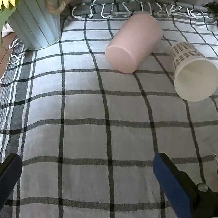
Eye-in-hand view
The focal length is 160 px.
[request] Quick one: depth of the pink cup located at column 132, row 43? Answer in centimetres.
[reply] 22.8 cm.
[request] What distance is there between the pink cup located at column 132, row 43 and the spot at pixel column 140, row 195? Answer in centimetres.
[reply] 21.0 cm.
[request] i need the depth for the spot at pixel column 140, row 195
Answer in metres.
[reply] 0.161 m.
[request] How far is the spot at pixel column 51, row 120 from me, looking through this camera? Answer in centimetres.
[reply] 21.4 cm.
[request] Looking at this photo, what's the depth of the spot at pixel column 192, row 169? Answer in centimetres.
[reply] 17.4 cm.
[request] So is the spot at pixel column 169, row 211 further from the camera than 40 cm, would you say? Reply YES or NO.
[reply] NO.
